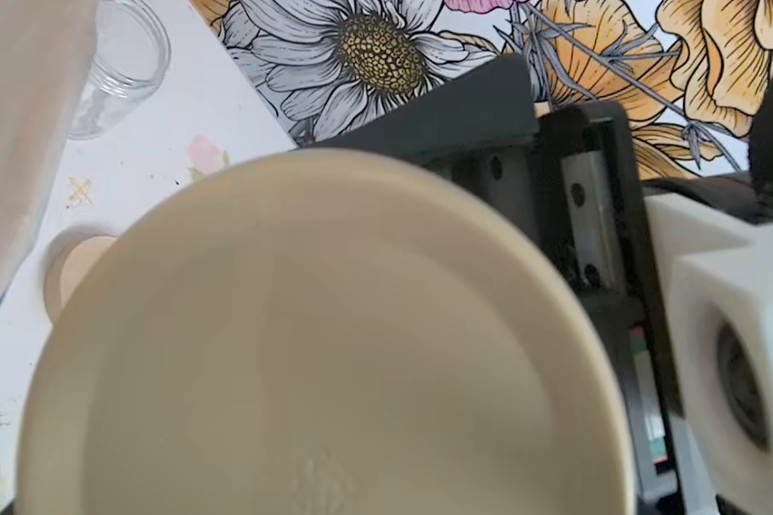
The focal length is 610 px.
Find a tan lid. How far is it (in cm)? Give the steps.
Location: (327, 462)
Edges: (22, 443), (628, 443)
Size in the image = 628 - 22 = 606 px
Real size ~ 7.5 cm
Depth = focal length * real size / size in the image = 610 * 7.5 / 606 = 7.5 cm
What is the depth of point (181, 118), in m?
0.614
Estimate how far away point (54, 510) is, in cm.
7.6
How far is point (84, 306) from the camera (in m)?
0.077
